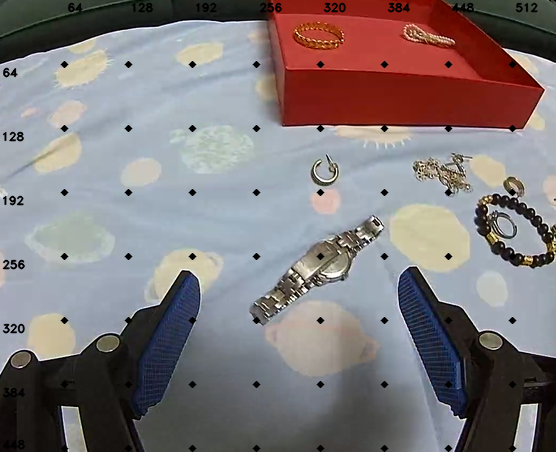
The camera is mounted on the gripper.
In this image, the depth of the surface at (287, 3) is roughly 0.351 m.
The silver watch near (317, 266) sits 0.174 m from the camera.
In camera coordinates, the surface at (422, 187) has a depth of 0.208 m.
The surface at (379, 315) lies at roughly 0.160 m from the camera.
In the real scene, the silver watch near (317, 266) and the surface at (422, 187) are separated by 0.095 m, point to point.
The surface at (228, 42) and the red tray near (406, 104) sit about 0.208 m from each other.
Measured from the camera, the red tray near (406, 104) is 0.224 m away.
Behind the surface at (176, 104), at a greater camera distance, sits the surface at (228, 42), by 0.064 m.
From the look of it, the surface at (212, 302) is 0.164 m from the camera.
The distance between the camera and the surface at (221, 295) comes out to 0.166 m.
